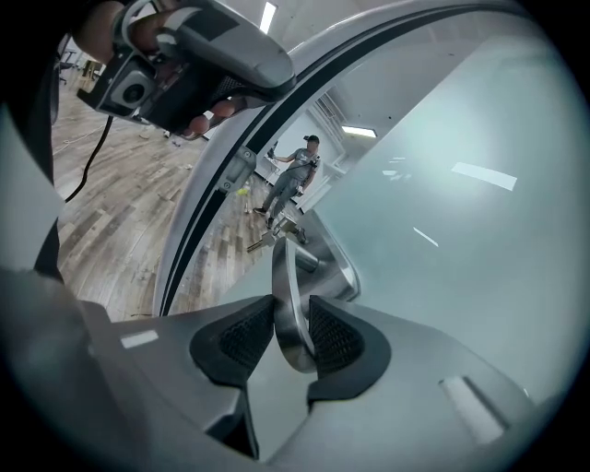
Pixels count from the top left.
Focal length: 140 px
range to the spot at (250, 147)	0.22 m
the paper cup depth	paper cup not visible
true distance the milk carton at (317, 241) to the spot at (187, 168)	not in this picture
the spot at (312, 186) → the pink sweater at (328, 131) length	not in frame
